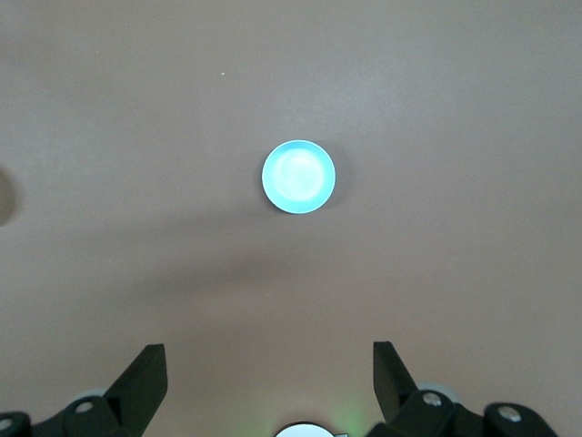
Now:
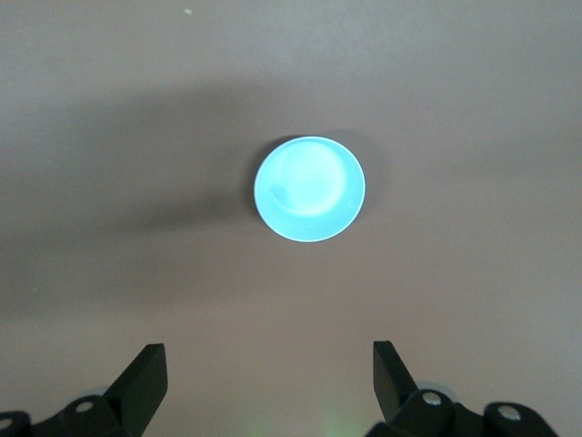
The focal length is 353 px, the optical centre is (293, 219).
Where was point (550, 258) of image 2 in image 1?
[486, 234]
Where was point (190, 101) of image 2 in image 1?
[223, 125]
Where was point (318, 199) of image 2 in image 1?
[306, 188]
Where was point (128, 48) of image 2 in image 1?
[187, 95]
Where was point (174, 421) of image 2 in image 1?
[197, 388]
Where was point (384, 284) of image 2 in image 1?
[360, 256]
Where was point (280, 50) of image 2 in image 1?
[278, 93]
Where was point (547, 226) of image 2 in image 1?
[477, 207]
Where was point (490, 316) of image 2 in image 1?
[449, 285]
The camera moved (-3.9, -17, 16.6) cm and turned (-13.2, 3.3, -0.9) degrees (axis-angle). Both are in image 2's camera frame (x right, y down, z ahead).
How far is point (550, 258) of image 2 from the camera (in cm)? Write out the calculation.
Same point in image 1: (486, 234)
Lens distortion: small
With the camera's turn undone = (486, 234) rotated by (13.2, -3.3, 0.9) degrees = (463, 155)
Disparity in y = 155 − 258 = -103 px
Pixels from centre = 155 − 219 = -64 px
Depth = (focal length × move down − pixels from centre × move ahead) ÷ disparity = (353 × (-17) − (-64) × 16.6) ÷ (-103) = (-6001 − (-1062.4)) ÷ (-103) = -4938.6 ÷ (-103) = 47.9 cm
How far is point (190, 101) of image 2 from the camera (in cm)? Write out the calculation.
Same point in image 1: (223, 125)
Lens distortion: small
With the camera's turn undone = (223, 125) rotated by (13.2, -3.3, 0.9) degrees = (196, 27)
Disparity in y = 27 − 101 = -74 px
Pixels from centre = 27 − 219 = -192 px
Depth = (focal length × move down − pixels from centre × move ahead) ÷ disparity = (353 × (-17) − (-192) × 16.6) ÷ (-74) = (-6001 − (-3187.2)) ÷ (-74) = -2813.8 ÷ (-74) = 38.0 cm
